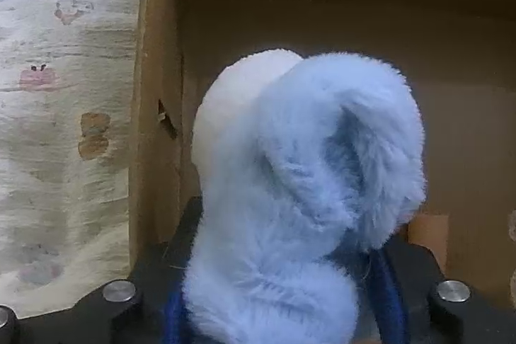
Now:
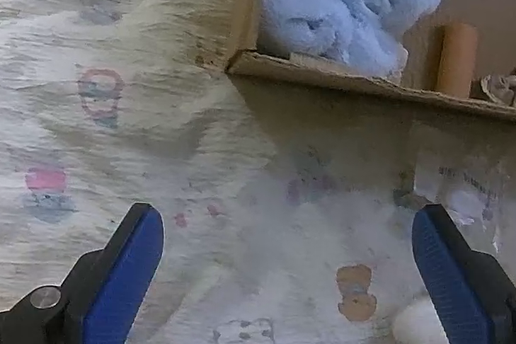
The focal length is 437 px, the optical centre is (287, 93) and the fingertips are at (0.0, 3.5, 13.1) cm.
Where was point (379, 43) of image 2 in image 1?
[323, 317]
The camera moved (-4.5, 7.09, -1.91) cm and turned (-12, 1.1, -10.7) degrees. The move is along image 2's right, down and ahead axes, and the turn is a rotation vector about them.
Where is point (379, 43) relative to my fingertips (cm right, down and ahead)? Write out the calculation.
Same point in image 1: (323, 317)
Lens distortion: too large to triangulate
Estimated depth ≈ 18.2 cm
Right of the camera = (x − centre x) × depth / focal length = (379 − 287) × 18.2 / 437 = 3.8 cm
Down from the camera = (y − centre y) × depth / focal length = (43 − 93) × 18.2 / 437 = -2.1 cm
From the fingertips = (right, down, depth) − fingertips = (3.8, -2.1, 18.2) − (0.0, 3.5, 13.1) = (3.8, -5.6, 5.1) cm
If I closed now, would that point be between the fingertips? no
